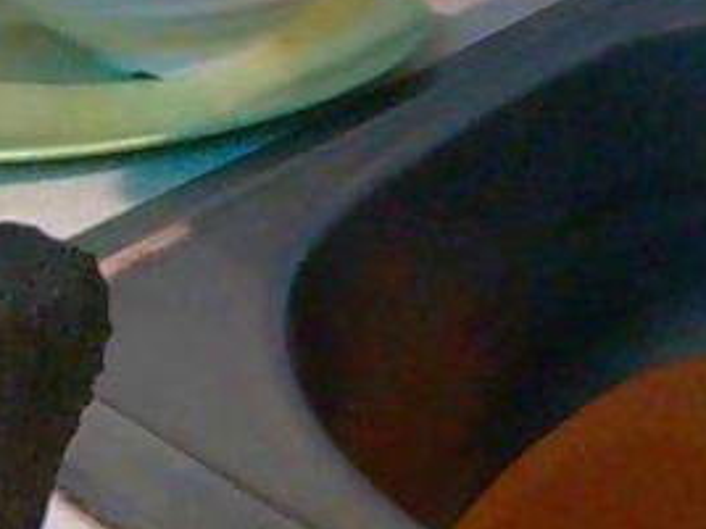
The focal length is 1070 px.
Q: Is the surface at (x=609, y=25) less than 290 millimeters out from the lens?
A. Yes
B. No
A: B
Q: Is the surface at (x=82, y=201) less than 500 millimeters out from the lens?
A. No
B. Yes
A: B
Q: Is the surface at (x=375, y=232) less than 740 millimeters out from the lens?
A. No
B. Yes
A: B
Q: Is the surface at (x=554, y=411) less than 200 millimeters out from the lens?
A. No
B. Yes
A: A
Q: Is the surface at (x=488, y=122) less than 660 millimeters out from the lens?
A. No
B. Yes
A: B
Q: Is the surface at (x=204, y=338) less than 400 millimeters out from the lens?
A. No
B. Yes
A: B
